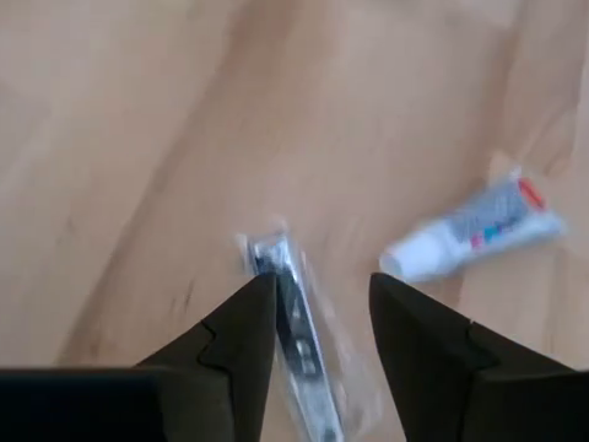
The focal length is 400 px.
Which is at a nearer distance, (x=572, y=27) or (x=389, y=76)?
(x=389, y=76)

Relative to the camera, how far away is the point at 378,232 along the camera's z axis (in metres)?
0.17

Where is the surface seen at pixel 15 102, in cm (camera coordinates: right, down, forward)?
(-10.6, -4.5, 14.9)

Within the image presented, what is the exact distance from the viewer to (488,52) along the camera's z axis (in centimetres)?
21.9

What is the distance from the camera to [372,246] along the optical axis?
0.17 m

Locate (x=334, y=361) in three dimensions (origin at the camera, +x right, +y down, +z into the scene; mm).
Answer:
(15, 55, 155)

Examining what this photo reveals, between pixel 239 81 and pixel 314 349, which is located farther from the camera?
pixel 239 81

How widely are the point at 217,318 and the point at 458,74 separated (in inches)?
7.55

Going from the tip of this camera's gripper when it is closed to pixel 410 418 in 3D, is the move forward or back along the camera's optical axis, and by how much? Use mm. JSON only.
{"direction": "back", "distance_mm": 29}

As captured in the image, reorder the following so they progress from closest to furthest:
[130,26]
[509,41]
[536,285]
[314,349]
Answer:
[314,349] < [130,26] < [536,285] < [509,41]

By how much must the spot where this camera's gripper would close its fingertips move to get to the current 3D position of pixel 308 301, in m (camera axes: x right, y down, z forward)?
(-0.003, 0.012, 0.048)

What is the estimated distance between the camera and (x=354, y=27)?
0.20 metres

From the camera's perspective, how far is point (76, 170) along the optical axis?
0.486 feet

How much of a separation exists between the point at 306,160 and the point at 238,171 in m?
0.03

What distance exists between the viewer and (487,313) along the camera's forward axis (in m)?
0.18

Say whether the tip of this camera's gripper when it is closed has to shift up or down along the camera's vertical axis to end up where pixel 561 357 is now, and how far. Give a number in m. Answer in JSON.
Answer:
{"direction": "down", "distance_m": 0.043}

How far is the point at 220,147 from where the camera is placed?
165 millimetres

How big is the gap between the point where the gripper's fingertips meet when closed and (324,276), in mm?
53

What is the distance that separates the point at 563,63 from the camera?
232 millimetres

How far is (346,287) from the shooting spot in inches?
6.44

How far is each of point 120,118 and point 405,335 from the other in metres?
0.14

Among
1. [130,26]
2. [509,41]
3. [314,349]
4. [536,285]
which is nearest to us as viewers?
[314,349]

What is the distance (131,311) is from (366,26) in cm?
17.2

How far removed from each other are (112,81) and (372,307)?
13.6 centimetres

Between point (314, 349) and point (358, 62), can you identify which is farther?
point (358, 62)

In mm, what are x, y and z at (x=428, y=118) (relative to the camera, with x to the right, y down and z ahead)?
(66, -51, 197)

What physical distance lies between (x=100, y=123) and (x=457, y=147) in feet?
0.53
